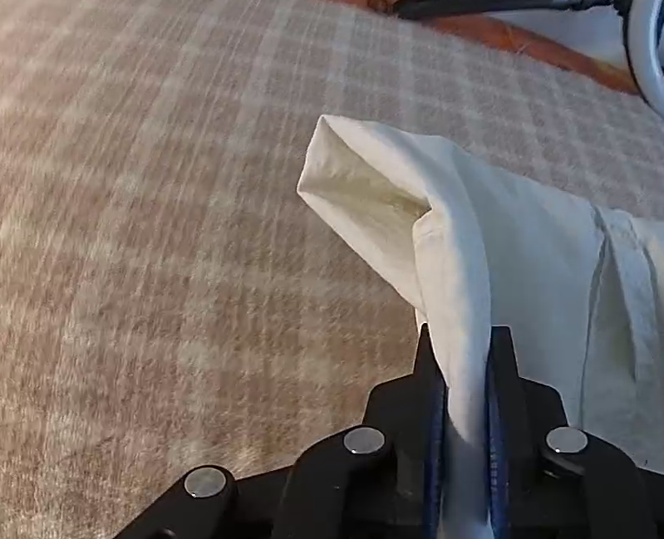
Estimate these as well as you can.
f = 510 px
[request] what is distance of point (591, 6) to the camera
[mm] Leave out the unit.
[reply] 391
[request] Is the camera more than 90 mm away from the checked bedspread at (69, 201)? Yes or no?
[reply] Yes.
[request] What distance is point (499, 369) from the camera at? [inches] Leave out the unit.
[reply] 3.7
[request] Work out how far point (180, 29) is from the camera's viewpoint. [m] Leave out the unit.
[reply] 0.294
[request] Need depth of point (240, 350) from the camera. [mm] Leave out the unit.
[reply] 194
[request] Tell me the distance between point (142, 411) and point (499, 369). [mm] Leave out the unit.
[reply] 123
